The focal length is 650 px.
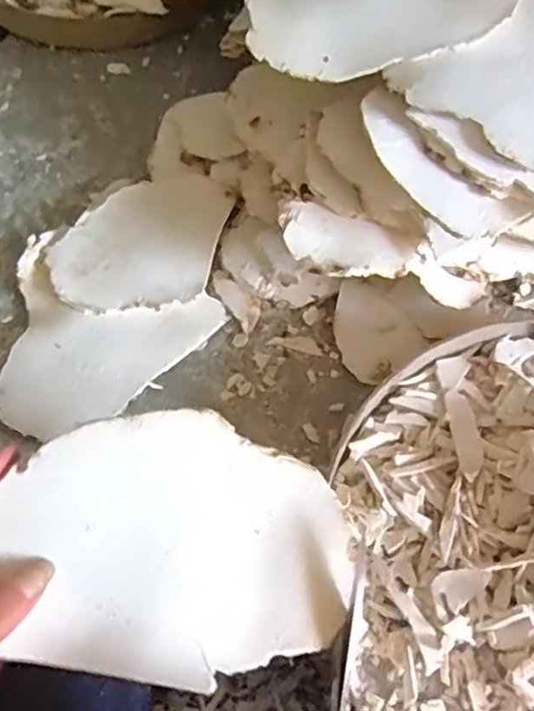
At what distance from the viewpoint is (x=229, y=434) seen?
34.0 cm

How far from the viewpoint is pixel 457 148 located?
0.398 meters

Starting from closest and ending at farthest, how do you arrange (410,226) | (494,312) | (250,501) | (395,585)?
(250,501) → (395,585) → (410,226) → (494,312)

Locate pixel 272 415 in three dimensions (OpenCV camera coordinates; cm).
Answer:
(0.4, 4.2, 45.3)

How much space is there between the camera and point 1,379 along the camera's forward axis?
0.463 m

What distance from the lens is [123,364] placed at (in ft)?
1.518

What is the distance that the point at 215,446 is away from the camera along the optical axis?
336 mm

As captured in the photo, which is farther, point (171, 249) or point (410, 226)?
point (171, 249)

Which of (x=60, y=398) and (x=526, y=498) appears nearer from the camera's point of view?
(x=526, y=498)

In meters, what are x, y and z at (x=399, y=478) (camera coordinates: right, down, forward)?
(0.082, 0.076, 0.395)

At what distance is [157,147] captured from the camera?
1.855 ft

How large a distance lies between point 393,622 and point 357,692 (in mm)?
41

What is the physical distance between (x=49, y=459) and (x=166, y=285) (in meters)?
0.193

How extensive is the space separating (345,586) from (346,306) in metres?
0.230

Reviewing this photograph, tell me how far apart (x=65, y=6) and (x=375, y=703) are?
664 mm

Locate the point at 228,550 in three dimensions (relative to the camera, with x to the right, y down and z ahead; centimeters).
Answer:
(-1.8, 9.5, 31.7)

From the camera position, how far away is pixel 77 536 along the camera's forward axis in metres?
0.312

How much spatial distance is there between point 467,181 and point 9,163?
406 mm

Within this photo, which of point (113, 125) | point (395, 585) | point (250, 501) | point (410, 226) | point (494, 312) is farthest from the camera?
point (113, 125)

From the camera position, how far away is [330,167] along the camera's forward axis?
442 millimetres

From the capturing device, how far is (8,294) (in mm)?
517

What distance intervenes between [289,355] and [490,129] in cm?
20.3

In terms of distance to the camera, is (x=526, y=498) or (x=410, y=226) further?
(x=410, y=226)
